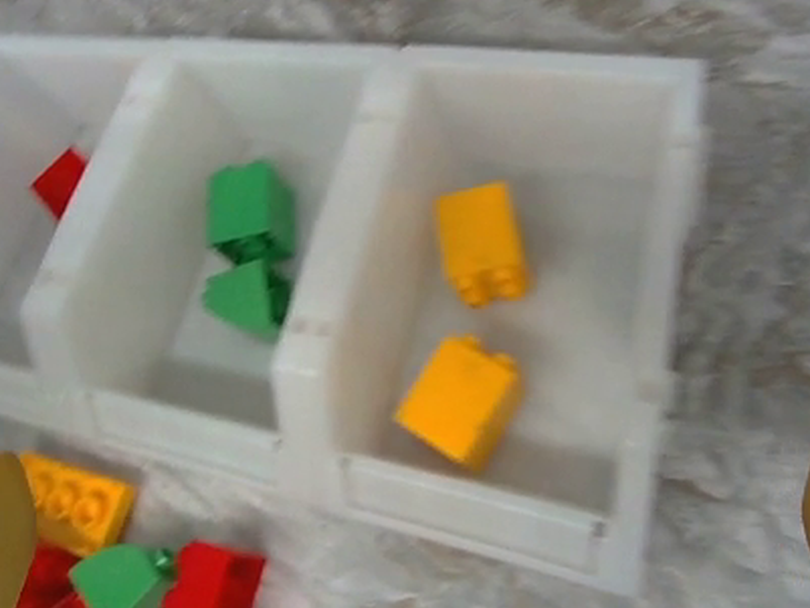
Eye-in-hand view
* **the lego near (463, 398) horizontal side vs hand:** Right
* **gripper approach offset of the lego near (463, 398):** 0.164m
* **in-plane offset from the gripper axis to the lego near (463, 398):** Right: 0.019m, then down: 0.125m
